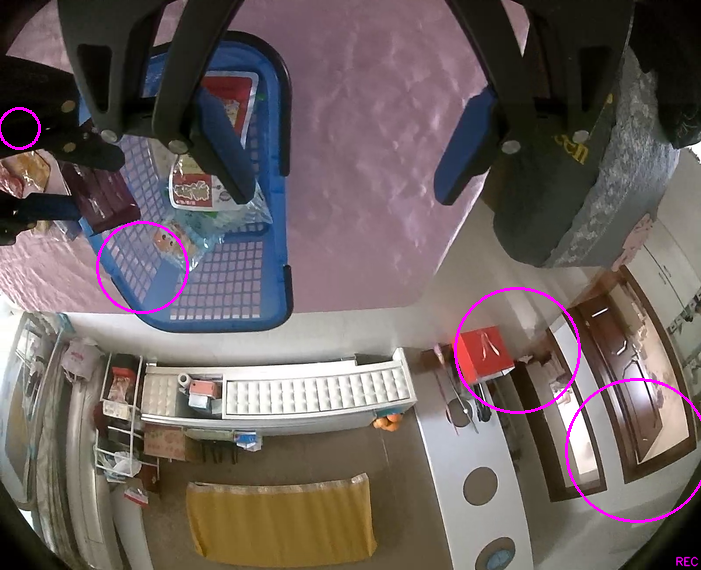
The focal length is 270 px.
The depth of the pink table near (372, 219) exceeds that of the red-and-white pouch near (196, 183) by 13 centimeters.
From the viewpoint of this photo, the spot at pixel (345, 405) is 141 centimeters away.
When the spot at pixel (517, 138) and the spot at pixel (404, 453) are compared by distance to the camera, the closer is the spot at pixel (517, 138).
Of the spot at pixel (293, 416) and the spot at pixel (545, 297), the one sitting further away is the spot at pixel (545, 297).
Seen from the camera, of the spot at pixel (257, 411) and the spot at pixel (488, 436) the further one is the spot at pixel (488, 436).
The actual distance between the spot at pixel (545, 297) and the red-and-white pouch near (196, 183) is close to 230 centimeters.
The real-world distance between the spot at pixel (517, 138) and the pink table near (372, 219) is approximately 29 centimeters.
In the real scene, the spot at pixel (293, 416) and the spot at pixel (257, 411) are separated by 21 centimeters, point to point.
